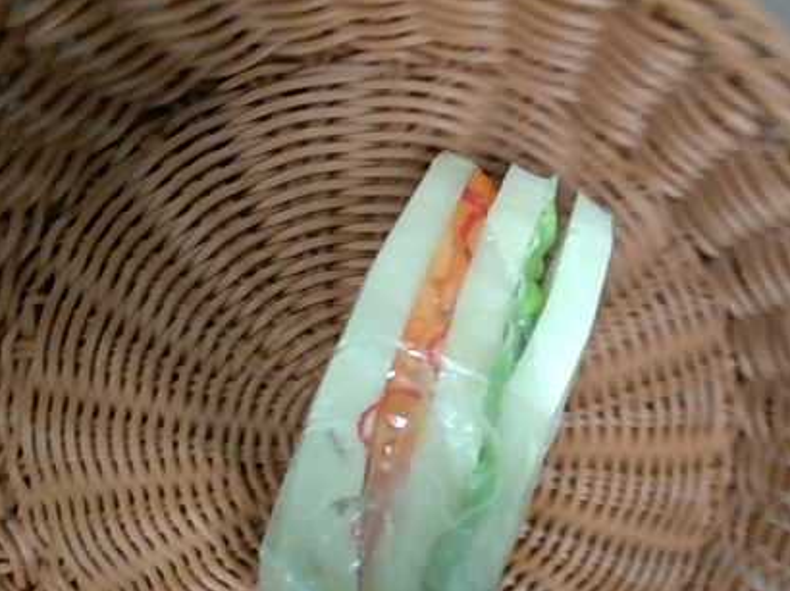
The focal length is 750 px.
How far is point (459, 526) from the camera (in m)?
0.146
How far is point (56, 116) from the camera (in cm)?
19.5
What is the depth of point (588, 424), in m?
0.225
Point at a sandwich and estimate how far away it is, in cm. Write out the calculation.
Position in the image: (449, 443)
Edges: (306, 423), (528, 504)
Apparent span = √((528 − 306)² + (504 − 423)²) = 236 px
Physical span ≈ 4.9 cm
Depth = focal length × physical span ÷ apparent span = 750 × 4.9 ÷ 236 = 15.6 cm
